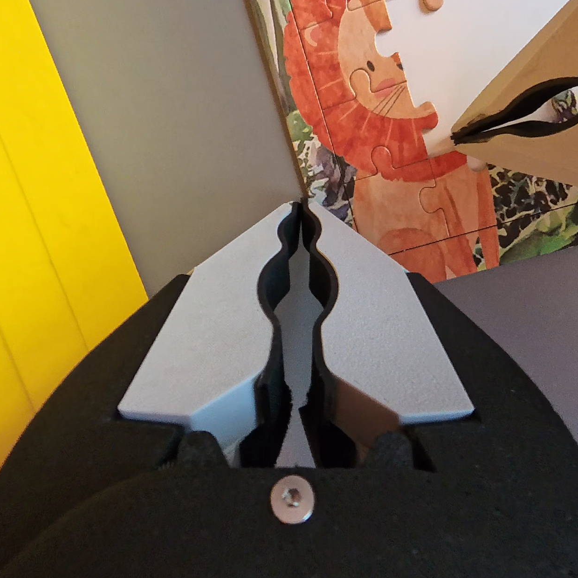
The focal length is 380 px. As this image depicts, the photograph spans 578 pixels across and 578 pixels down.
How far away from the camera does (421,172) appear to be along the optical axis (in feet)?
0.462

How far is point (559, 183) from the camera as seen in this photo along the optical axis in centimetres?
13.2

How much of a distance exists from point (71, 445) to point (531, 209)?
0.156 meters

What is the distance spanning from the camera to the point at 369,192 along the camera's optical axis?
0.478ft

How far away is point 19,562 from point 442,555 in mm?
51

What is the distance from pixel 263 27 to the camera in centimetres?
13.7

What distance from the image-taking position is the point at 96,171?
0.514 feet

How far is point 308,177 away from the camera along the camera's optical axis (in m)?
0.147

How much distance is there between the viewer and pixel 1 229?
101mm

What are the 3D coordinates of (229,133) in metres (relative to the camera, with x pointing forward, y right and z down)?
(0.150, -0.025, -0.067)

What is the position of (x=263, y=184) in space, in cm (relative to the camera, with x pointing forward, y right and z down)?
(15.3, -1.0, -4.6)

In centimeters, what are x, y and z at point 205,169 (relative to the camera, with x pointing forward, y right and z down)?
(15.5, -3.5, -5.3)

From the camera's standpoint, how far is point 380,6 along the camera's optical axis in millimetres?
128

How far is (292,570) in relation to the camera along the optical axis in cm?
4.9
